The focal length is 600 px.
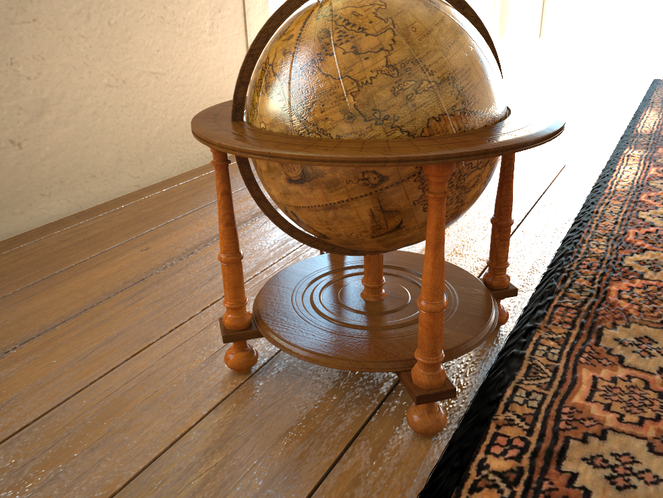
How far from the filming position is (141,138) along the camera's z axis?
4566 mm

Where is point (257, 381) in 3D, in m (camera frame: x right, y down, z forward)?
(-0.29, 0.51, 2.31)

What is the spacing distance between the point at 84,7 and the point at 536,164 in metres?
3.58

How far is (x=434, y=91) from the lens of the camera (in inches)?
67.8

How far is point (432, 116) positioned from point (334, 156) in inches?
13.8

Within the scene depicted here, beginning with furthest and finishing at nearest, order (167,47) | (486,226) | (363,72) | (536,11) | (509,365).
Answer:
1. (536,11)
2. (167,47)
3. (486,226)
4. (509,365)
5. (363,72)

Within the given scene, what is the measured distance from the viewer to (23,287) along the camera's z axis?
3.12 metres

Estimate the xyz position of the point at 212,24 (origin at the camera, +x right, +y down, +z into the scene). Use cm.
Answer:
(-99, -187, 502)

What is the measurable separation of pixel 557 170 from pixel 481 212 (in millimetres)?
1242

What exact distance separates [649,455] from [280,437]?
117cm

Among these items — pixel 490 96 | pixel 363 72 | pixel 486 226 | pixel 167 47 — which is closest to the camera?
pixel 363 72

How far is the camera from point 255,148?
166 centimetres

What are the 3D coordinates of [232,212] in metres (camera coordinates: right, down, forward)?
(-0.35, -0.13, 2.12)

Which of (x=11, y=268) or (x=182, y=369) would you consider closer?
(x=182, y=369)

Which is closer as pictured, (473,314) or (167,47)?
(473,314)

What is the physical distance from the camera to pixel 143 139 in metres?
4.59

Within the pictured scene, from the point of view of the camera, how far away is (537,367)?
7.55 feet

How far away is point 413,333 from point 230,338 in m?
0.69

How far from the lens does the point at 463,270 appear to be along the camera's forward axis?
2613 mm

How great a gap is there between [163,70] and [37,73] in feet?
3.55

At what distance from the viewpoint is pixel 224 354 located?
2.50 m

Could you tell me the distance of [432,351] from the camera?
186 cm

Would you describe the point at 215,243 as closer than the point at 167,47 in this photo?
Yes
